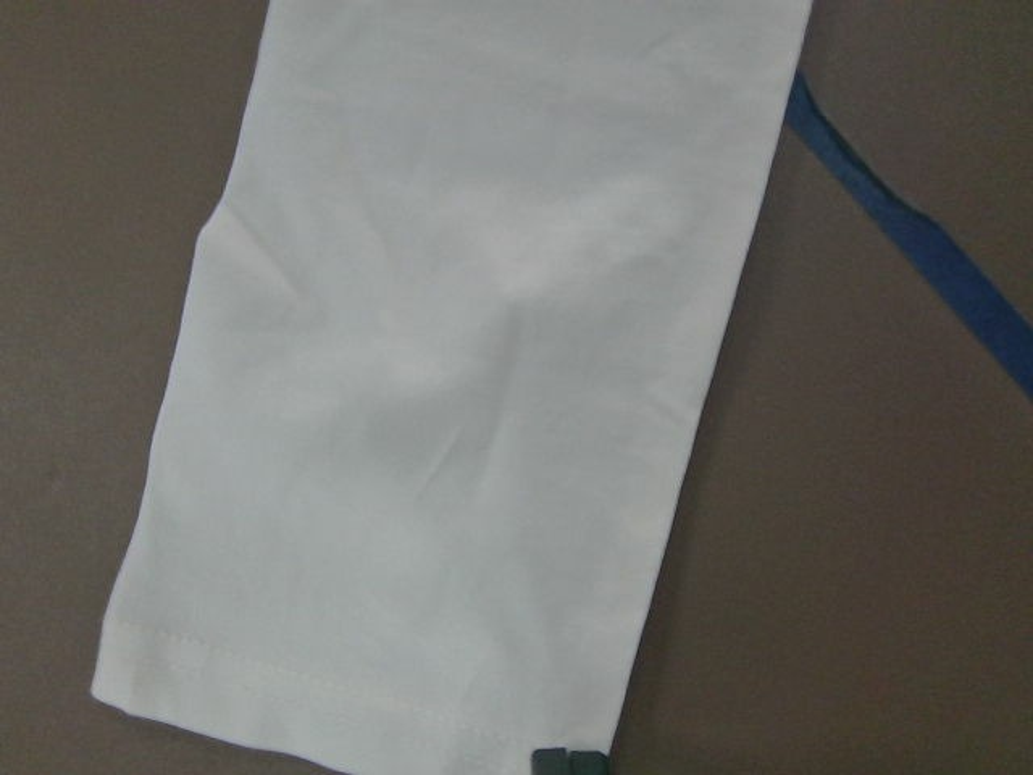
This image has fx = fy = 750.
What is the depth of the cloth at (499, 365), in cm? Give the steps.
True size ≈ 12.6 cm
Edges: (190, 284), (697, 418)
Apparent size = √((697 − 190)² + (418 − 284)²) = 524 px
Distance from the camera = focal length × true size ÷ apparent size = 750 × 12.6 ÷ 524 = 18.0 cm
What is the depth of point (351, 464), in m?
0.173
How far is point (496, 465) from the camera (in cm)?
16.8
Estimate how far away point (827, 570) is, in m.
0.157
